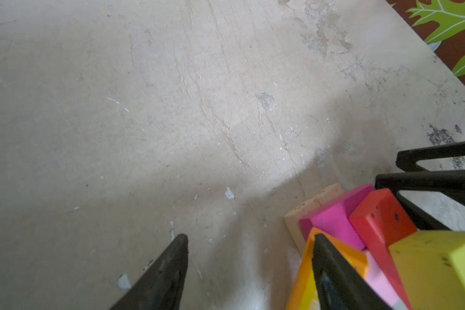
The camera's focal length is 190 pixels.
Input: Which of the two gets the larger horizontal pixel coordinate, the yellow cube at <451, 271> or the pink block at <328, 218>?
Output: the yellow cube
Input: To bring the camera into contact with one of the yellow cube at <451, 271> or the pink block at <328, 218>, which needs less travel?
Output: the yellow cube
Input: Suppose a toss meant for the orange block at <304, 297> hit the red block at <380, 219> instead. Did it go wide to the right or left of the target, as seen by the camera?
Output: right
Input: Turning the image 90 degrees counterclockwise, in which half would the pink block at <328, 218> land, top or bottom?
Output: top
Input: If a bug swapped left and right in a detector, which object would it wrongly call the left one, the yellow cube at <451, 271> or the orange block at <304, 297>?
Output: the yellow cube
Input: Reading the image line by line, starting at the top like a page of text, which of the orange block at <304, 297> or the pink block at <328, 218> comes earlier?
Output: the pink block
